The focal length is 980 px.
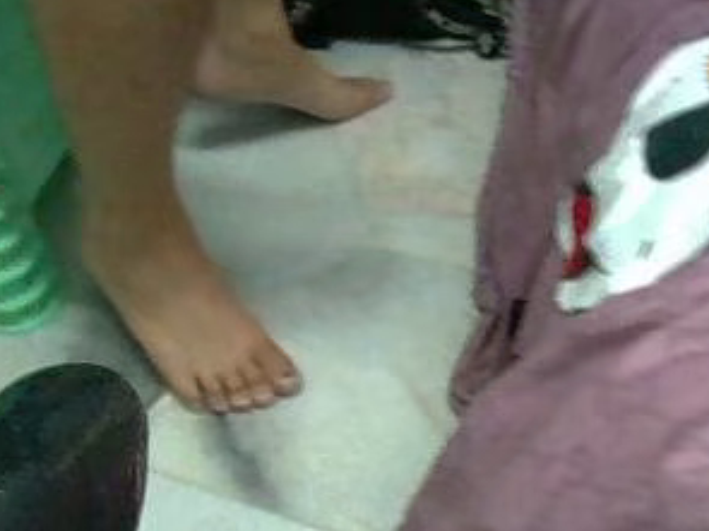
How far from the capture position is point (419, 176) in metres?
1.028

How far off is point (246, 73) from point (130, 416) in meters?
0.951

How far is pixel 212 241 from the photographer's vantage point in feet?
3.259

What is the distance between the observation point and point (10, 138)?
2.945 feet

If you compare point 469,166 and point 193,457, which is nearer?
point 193,457

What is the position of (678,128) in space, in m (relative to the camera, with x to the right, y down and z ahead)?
(0.121, -0.051, 0.367)

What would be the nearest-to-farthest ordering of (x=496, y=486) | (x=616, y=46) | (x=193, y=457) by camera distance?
(x=496, y=486) < (x=616, y=46) < (x=193, y=457)

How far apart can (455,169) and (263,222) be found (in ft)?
0.681

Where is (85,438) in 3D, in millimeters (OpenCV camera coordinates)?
(-23, 15, 83)

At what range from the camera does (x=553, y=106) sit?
0.588 metres

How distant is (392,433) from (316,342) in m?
0.126

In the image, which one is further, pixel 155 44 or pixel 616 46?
pixel 155 44

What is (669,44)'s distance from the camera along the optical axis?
0.431m

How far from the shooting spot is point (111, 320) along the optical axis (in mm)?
932

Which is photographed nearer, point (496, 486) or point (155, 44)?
point (496, 486)

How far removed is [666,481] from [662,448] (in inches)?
0.41

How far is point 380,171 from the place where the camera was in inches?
40.92

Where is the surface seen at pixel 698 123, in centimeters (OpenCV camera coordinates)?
(12.7, -5.2, 36.1)

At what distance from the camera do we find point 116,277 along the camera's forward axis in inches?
33.17

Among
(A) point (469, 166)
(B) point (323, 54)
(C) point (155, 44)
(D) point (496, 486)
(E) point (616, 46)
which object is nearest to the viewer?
(D) point (496, 486)

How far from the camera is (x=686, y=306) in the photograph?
10.46 inches

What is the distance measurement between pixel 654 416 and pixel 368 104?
913 mm
